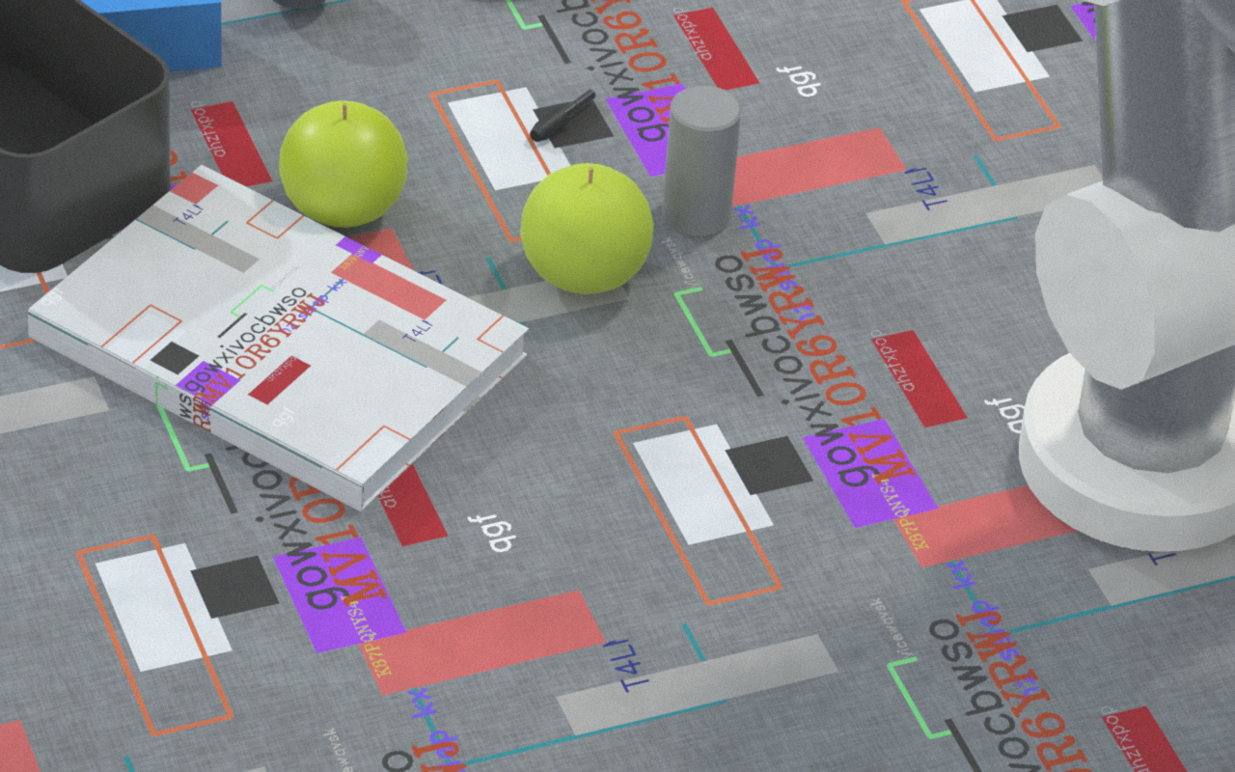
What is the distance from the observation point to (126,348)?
262.6 cm

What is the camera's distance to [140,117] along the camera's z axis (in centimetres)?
268.6

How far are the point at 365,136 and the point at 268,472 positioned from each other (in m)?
0.225

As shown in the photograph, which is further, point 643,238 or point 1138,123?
point 643,238

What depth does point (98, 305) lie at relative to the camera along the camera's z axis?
265.0cm

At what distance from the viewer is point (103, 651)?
248.4 centimetres

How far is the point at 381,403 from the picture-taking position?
260.5cm

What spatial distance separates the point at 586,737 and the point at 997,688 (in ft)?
0.728

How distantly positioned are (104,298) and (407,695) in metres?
0.330

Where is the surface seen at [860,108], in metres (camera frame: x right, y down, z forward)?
(0.146, -0.167, 2.848)

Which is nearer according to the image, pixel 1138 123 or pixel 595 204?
pixel 1138 123

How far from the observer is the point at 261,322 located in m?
2.647

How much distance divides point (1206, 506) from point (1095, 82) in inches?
15.85

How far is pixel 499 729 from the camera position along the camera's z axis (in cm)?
246.0

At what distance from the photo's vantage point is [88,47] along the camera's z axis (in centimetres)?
275.7

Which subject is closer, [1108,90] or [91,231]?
[1108,90]

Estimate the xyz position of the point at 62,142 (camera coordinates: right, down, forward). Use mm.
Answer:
(-310, -136, 2650)
